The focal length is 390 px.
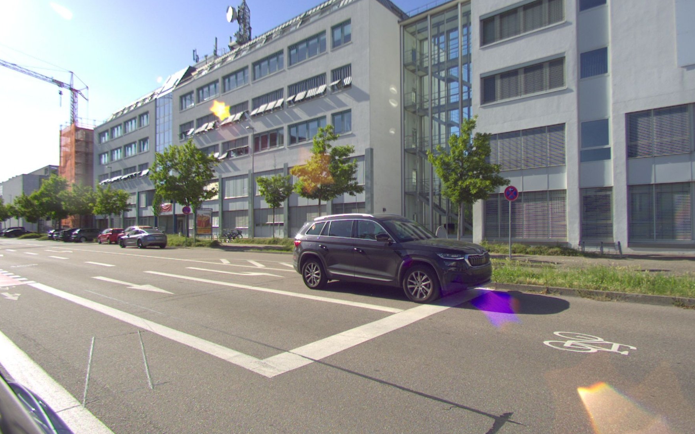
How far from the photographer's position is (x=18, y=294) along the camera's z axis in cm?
918

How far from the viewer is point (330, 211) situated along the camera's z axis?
31.9 metres

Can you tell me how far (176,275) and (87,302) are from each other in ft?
14.1

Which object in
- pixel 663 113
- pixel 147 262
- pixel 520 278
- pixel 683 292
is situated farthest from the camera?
pixel 663 113

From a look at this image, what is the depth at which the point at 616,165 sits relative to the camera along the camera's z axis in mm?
19249

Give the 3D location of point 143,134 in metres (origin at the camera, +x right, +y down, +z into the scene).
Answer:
(-28.69, -11.26, 55.37)

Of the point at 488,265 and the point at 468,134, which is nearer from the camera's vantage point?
the point at 488,265

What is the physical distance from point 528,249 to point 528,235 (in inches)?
167

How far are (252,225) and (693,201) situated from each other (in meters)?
28.1

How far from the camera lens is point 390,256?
290 inches

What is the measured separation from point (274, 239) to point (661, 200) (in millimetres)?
24121

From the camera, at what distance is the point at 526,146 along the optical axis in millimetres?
24789

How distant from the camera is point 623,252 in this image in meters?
19.0

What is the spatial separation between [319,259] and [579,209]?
56.7 ft

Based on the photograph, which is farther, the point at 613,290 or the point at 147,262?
the point at 147,262

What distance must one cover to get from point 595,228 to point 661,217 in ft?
8.86

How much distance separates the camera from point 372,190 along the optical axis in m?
29.3

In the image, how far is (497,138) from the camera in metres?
23.3

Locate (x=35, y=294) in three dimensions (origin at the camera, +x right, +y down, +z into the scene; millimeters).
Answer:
(-7178, 1735, 9051)

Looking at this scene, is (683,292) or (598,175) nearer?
(683,292)

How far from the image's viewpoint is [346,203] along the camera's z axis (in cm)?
3090

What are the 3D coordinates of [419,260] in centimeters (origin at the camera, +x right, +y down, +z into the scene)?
(131, 77, 705)

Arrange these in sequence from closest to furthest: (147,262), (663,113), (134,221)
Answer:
1. (147,262)
2. (663,113)
3. (134,221)
